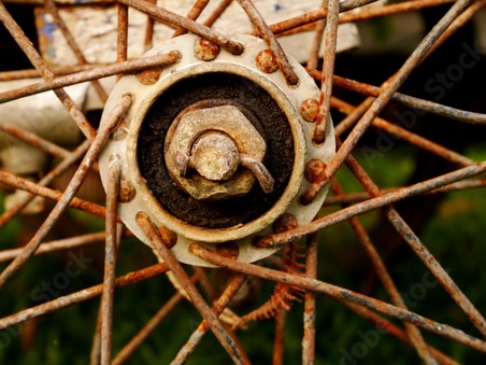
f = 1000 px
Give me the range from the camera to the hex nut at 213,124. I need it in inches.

8.8

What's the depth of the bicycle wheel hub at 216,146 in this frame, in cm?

21.6

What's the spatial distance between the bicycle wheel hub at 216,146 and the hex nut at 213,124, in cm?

0.9

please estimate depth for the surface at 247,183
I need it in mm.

223

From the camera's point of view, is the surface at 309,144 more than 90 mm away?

Yes.

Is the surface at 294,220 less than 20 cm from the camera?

No.

